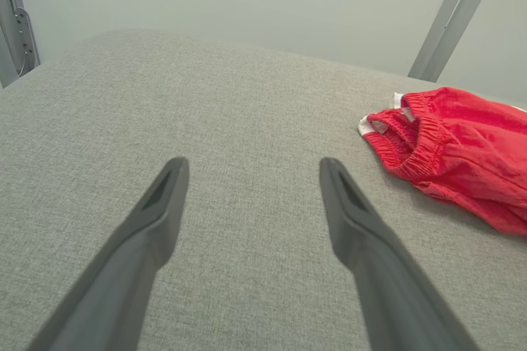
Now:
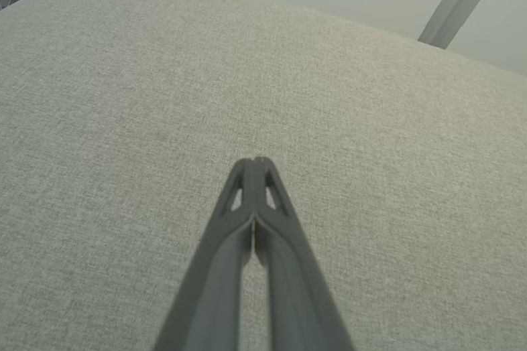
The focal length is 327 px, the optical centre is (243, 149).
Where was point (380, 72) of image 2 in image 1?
[368, 111]
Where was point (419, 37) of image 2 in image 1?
[409, 73]
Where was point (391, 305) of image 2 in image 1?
hidden
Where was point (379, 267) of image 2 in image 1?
hidden
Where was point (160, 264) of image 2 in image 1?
[168, 308]
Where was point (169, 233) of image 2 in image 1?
[176, 278]
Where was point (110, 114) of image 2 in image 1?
[119, 169]
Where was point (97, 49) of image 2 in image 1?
[106, 110]
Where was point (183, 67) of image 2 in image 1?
[184, 121]
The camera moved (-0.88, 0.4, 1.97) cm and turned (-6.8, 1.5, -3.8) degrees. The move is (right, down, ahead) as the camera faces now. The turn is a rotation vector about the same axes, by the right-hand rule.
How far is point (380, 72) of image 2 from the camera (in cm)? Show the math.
In image 1: (368, 111)
Lens distortion: small
With the camera's turn undone = (368, 111) rotated by (6.8, -1.5, 3.8) degrees = (364, 80)
Disparity in x = 364 - 380 = -16 px
Pixels from centre = 364 - 243 = 121 px
Depth = (focal length · move right - pixels from centre · move ahead) / disparity = (327 · (-0.88) - 121 · 1.97) / (-16) = (-287.76 - 238.37) / (-16) = -526.13 / (-16) = 32.9 cm
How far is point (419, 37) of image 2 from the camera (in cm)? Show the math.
In image 1: (409, 73)
Lens distortion: small
With the camera's turn undone = (409, 73) rotated by (6.8, -1.5, 3.8) degrees = (410, 43)
Disparity in x = 410 - 419 = -9 px, too small to triangulate
Depth by eye ≈ 74.6 cm
